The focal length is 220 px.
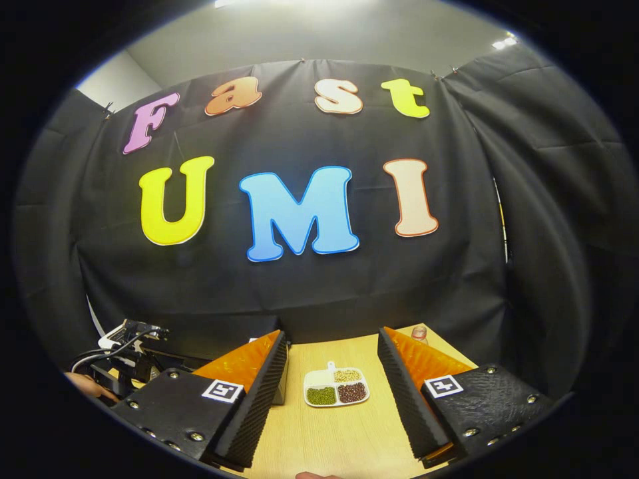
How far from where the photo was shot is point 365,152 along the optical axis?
603 millimetres

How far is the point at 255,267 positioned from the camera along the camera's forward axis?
0.605 meters

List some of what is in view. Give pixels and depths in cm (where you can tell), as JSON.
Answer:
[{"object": "wooden table", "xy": [331, 439]}, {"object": "dish", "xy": [335, 387], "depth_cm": 39.9}]

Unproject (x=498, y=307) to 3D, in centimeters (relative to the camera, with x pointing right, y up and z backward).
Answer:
(75.2, -32.2, -61.0)

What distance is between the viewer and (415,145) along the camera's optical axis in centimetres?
61.0

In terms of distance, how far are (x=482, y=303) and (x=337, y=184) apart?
754 millimetres

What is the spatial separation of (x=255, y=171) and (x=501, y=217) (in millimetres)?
906

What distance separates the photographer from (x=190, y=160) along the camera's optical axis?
22.07 inches

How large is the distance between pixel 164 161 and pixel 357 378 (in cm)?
96.8

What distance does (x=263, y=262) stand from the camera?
1.988 feet

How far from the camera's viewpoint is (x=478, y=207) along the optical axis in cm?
60.7

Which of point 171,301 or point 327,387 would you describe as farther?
point 171,301

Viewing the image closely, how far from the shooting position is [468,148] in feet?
1.946

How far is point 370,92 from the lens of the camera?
60.3 centimetres

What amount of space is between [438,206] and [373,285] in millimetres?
372

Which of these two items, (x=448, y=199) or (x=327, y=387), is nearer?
(x=327, y=387)

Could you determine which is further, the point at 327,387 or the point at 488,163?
the point at 488,163

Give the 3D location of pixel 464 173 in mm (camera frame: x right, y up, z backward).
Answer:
(524, 279, -607)
